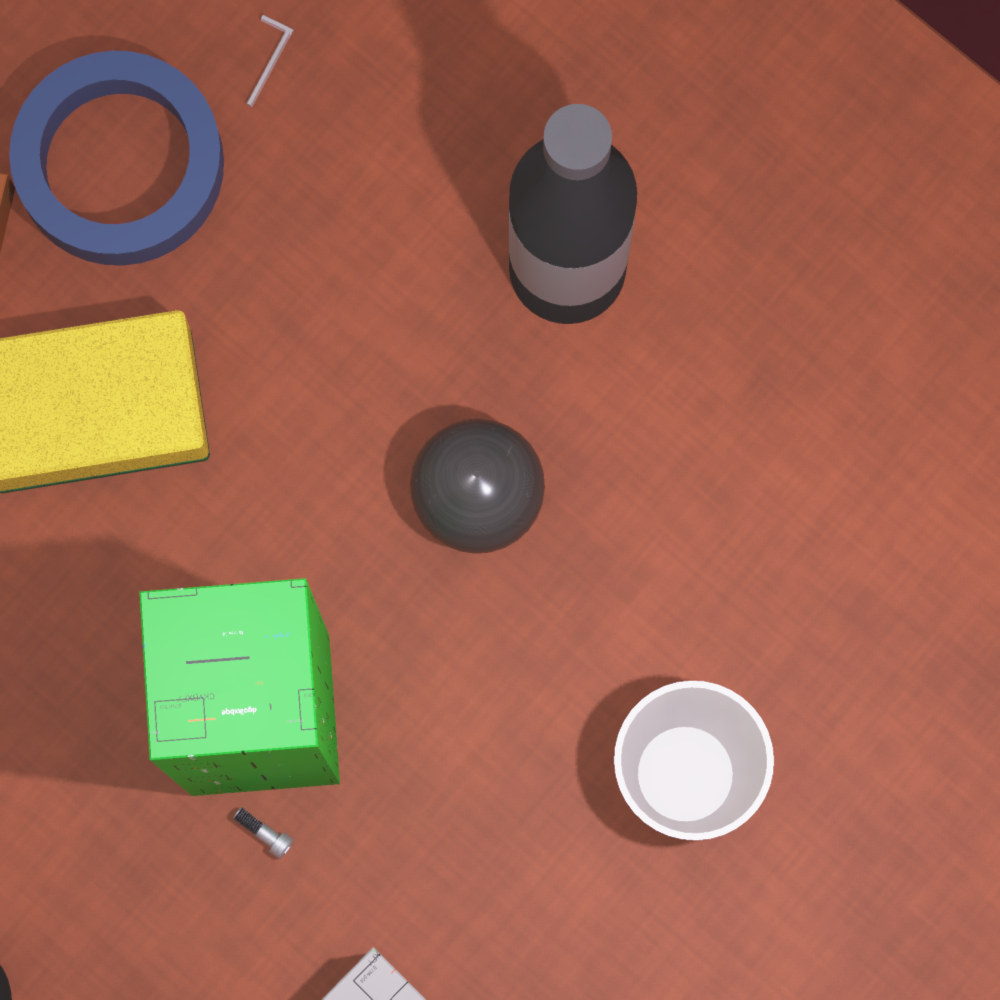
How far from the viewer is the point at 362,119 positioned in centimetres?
163.1

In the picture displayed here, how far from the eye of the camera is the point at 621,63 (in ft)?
5.367

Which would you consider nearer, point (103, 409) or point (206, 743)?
point (206, 743)

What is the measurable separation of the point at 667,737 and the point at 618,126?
317 mm

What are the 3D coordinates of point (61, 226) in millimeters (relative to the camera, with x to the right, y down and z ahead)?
(-221, -138, 1596)

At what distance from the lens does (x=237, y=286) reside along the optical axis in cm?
161.5

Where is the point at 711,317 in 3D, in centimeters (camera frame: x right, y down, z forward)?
(10.8, -9.3, 161.2)

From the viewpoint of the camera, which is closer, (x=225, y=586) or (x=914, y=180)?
(x=225, y=586)

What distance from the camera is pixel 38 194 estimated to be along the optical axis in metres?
1.599

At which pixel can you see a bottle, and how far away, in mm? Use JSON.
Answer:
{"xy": [571, 218], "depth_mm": 1449}

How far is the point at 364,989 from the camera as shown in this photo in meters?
1.492

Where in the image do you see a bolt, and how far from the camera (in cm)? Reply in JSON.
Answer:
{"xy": [265, 833], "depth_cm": 155.7}

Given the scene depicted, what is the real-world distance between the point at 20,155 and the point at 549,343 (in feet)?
0.933

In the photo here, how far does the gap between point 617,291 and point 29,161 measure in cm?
30.5

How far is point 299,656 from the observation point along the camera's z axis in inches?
54.69

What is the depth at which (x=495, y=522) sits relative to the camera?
5.041 feet

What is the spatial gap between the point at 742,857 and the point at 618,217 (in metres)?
0.329

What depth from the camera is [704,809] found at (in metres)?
1.564

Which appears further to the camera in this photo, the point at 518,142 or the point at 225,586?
the point at 518,142
